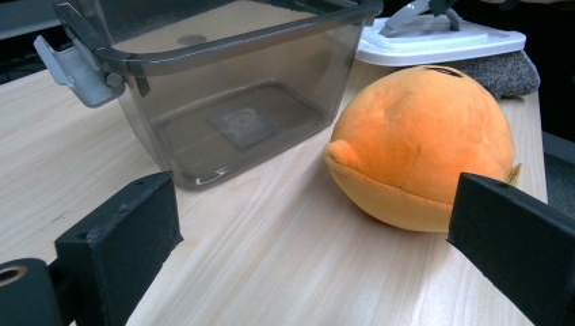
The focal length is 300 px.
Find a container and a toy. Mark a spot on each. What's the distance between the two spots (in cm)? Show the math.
Container: pixel (228, 68), depth ≈ 19.6 cm
Toy: pixel (422, 132), depth ≈ 17.9 cm
Difference in the image plane ≈ 12.9 cm
Depth difference = 19.6 - 17.9 = 1.7 cm
Total distance = √(difference in the image plane² + depth difference²) = √(12.9² + 1.7²) = 13.0 cm
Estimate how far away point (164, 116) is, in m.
0.20
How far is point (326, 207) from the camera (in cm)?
25.2
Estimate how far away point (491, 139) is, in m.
0.19
